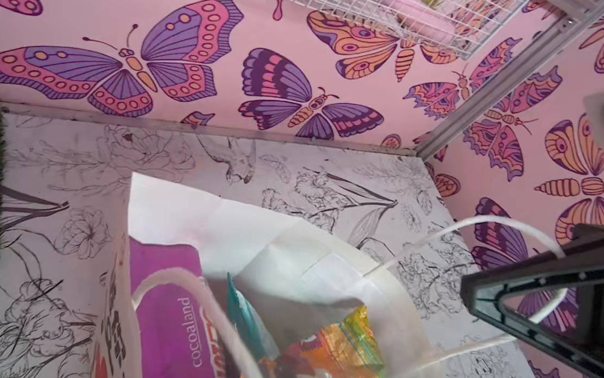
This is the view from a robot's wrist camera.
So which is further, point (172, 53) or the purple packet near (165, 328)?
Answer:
point (172, 53)
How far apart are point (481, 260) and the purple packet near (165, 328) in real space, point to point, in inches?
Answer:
32.5in
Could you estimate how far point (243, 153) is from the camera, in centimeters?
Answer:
63.4cm
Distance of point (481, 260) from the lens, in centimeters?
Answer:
87.6cm
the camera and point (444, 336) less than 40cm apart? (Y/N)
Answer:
N
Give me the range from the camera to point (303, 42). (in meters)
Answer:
0.559m
